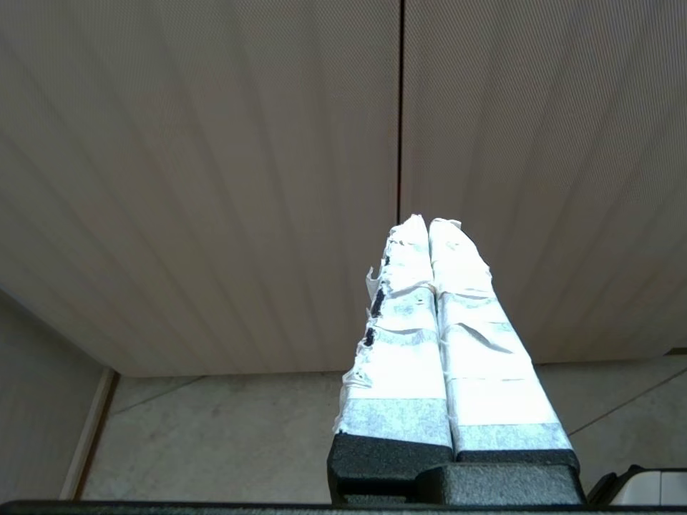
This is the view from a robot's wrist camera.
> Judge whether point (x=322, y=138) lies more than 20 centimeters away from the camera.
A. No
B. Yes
B.
